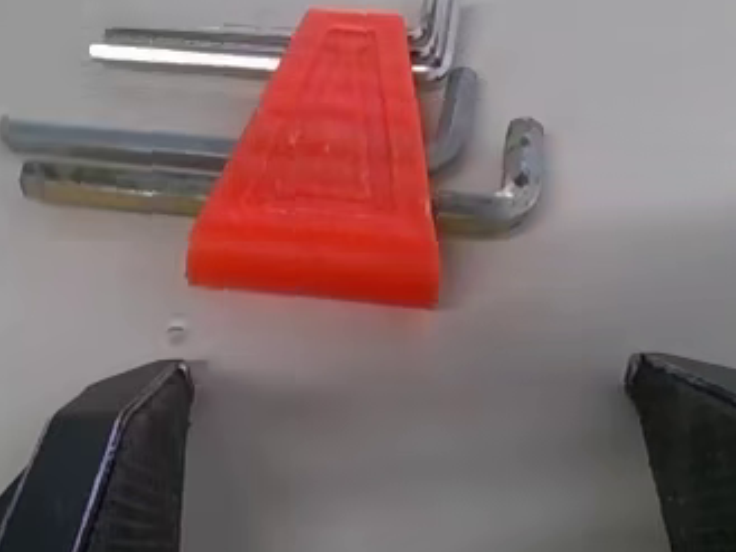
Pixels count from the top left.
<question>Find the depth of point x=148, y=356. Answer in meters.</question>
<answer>Close to 0.107 m.</answer>
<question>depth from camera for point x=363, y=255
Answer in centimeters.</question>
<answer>Maybe 9.7 cm.</answer>
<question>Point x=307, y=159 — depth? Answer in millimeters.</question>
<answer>The camera is 107 mm from point x=307, y=159.</answer>
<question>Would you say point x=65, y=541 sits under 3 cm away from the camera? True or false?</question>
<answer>false</answer>
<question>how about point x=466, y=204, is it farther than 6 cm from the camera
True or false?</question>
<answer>true</answer>
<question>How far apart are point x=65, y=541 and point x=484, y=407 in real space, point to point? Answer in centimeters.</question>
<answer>Roughly 5.6 cm in a straight line.</answer>
